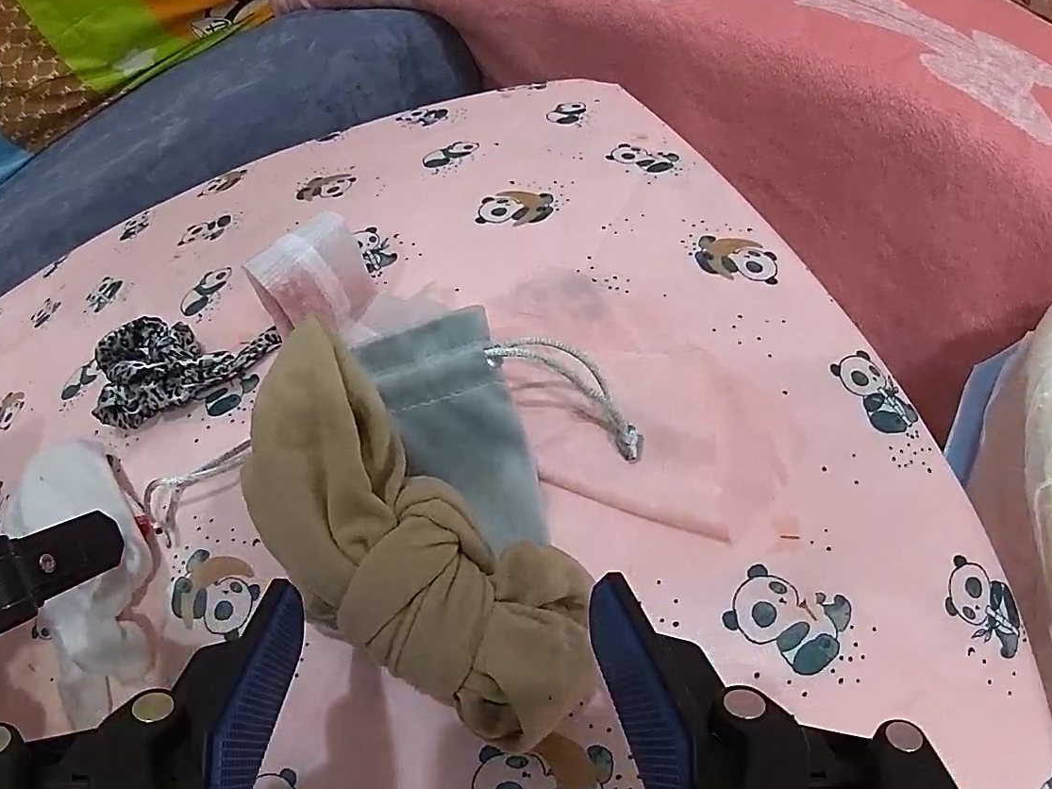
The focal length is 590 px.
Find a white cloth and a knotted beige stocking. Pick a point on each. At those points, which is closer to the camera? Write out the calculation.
White cloth: at (64, 485), depth ≈ 18.3 cm
Knotted beige stocking: at (432, 570), depth ≈ 11.5 cm
Comparison: 11.5 < 18.3
Answer: knotted beige stocking
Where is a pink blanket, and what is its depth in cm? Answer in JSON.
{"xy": [820, 97], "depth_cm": 24.6}
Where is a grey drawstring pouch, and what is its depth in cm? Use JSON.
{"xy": [462, 419], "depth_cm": 16.4}
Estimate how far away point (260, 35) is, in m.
0.646
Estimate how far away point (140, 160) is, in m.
0.462
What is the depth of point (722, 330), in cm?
18.3
